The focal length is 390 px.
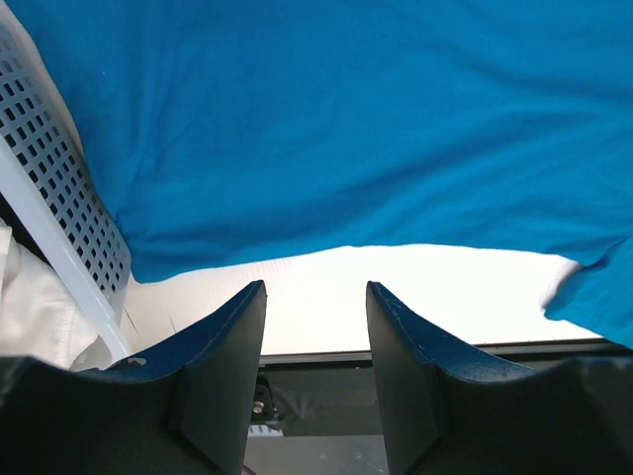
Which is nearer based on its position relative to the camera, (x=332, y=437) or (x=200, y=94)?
(x=200, y=94)

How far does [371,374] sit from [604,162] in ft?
0.939

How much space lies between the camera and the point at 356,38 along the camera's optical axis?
0.782 feet

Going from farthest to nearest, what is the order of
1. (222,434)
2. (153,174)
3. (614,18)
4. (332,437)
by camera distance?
(332,437) → (153,174) → (614,18) → (222,434)

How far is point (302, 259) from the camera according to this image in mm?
338

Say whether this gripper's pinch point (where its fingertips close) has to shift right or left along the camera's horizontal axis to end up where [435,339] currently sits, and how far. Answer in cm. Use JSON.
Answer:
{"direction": "right", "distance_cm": 2.8}

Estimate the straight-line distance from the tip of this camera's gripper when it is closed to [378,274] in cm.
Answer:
20.4

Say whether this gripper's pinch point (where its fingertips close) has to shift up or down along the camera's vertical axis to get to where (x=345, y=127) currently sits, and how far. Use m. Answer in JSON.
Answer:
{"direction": "up", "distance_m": 0.098}

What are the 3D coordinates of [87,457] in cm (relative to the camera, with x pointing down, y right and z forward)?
(2.4, -2.6, 4.3)

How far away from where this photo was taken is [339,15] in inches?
9.11

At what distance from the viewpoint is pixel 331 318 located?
379 mm

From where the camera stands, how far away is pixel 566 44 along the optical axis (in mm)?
237

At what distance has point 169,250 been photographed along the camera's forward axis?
32.8 centimetres

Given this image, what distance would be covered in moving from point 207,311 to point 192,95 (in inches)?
8.07

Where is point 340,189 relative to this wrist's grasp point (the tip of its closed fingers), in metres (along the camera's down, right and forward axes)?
(-0.058, 0.019, 0.145)

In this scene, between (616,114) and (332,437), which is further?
(332,437)

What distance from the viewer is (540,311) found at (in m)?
0.366

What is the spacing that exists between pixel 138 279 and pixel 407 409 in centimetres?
31.1

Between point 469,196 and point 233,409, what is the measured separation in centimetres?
24.9

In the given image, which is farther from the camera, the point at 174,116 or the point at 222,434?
the point at 174,116

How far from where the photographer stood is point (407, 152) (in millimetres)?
278

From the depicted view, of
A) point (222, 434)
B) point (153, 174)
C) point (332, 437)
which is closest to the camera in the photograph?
point (222, 434)

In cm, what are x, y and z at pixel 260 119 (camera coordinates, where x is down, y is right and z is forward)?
(-8.6, -4.0, 26.8)

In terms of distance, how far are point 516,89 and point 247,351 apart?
0.801 feet

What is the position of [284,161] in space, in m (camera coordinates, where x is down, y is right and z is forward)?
(-0.060, -0.025, 0.284)

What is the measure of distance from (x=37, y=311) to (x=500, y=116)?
1.025ft

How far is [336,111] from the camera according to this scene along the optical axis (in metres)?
0.264
